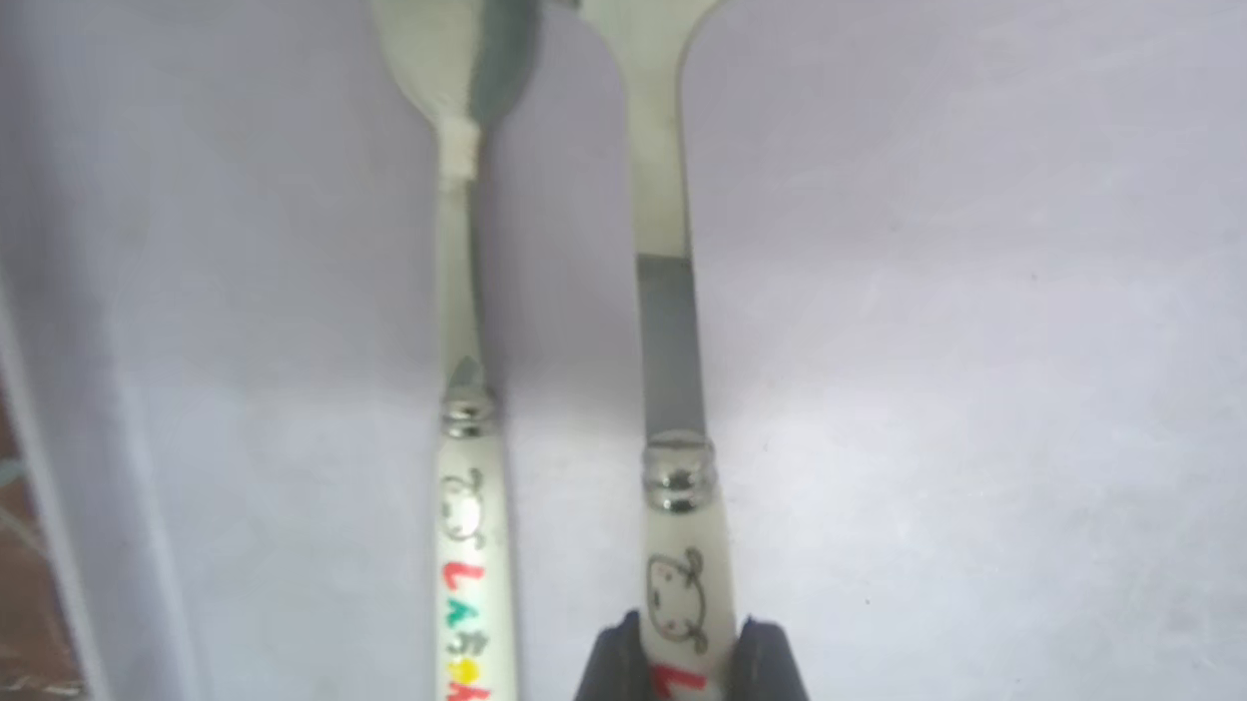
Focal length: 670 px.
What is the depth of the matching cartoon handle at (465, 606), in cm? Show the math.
Physical size ≈ 1.3 cm
Edge pixels: (436, 608), (512, 605)
Apparent size = sqrt((512 - 436)^2 + (608 - 605)^2) = 76 px
Distance = focal length * physical size / apparent size = 670 * 1.3 / 76 = 11.5 cm
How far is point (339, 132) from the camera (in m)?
0.104
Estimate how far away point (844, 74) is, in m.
0.105
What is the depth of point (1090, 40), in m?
0.105
